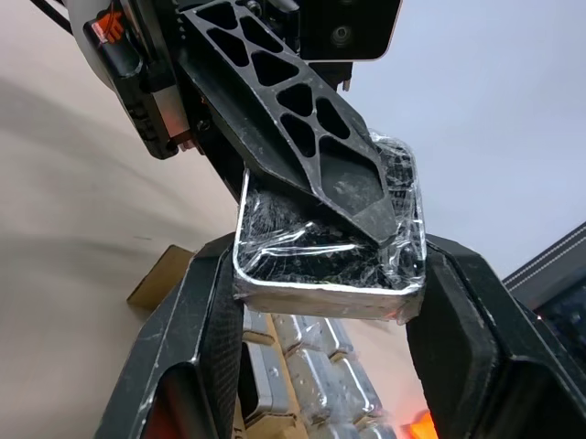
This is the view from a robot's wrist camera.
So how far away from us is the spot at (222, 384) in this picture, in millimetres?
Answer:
approximately 67 millimetres
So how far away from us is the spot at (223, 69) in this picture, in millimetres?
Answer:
approximately 91 millimetres
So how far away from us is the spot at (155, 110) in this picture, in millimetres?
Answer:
approximately 108 millimetres
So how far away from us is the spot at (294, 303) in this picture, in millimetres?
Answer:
approximately 77 millimetres
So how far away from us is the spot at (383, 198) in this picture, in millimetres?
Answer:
approximately 80 millimetres
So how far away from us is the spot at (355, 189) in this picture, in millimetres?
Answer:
approximately 81 millimetres
